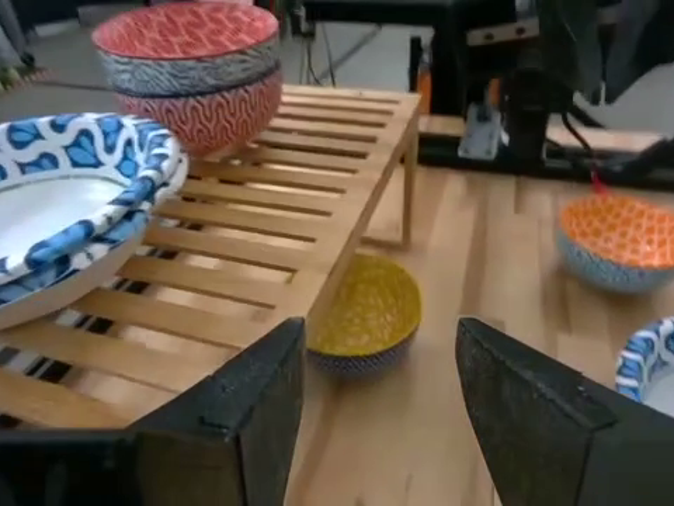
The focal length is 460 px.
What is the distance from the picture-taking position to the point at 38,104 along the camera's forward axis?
321.0 centimetres

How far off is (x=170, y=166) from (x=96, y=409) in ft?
0.368

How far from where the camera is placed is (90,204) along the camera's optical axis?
0.881 ft

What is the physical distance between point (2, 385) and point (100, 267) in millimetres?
59

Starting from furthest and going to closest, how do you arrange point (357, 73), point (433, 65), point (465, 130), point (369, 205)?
point (357, 73)
point (433, 65)
point (465, 130)
point (369, 205)

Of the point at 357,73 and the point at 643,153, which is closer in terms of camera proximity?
the point at 643,153

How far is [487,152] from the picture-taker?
2.042 feet

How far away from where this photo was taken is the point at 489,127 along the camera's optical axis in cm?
67.7

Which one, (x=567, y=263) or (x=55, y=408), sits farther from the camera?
(x=567, y=263)

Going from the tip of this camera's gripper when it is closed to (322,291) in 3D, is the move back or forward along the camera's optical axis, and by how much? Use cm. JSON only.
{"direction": "forward", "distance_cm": 11.1}

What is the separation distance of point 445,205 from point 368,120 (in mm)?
226

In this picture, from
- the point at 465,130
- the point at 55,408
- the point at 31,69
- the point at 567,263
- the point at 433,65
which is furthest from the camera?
the point at 31,69

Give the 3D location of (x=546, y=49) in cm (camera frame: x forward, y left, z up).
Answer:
(27.7, -12.9, 12.5)

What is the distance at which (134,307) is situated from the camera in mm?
213

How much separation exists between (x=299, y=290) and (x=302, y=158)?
13.5cm

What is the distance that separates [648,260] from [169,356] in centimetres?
45.3

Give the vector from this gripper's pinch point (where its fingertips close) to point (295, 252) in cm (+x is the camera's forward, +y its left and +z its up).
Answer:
(13.2, 3.3, 2.1)

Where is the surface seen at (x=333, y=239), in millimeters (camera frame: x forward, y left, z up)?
(248, 2, 7)

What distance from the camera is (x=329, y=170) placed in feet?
1.032

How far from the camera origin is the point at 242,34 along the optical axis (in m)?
0.317

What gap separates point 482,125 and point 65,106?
3.358m

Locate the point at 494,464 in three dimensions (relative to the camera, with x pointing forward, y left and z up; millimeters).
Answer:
(85, -30, -40)

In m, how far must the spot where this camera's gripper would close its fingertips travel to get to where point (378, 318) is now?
0.305

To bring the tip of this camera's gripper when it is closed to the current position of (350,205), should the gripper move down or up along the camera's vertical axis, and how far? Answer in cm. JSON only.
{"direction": "up", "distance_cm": 4.8}

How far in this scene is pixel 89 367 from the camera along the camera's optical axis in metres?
0.188

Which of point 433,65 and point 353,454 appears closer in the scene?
point 353,454

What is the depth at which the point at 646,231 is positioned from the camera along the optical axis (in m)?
0.449
